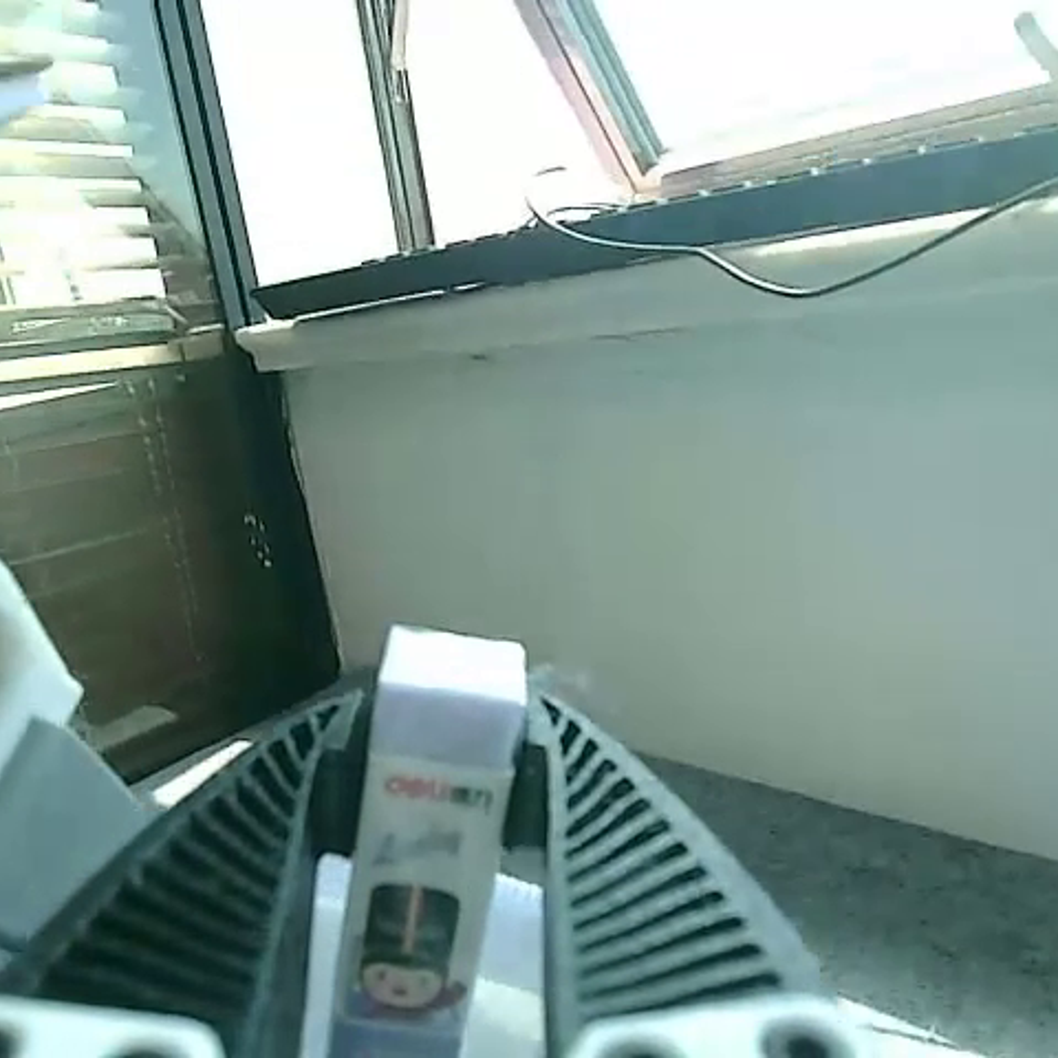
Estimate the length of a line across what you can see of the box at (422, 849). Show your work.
True span ≈ 1.7 cm
Opposite edges: (355, 839), (496, 860)
Span in pixels = √((496 − 355)² + (860 − 839)²) = 143 px
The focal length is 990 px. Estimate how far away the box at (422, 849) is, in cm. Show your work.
Depth = focal length × true span ÷ span in pixels = 990 × 1.7 ÷ 143 = 11.8 cm
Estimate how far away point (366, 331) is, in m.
0.575
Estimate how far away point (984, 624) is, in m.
0.415
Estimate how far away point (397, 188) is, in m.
0.731
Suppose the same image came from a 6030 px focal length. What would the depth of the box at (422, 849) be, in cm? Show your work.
Depth = focal length × true span ÷ span in pixels = 6030 × 1.7 ÷ 143 = 71.7 cm
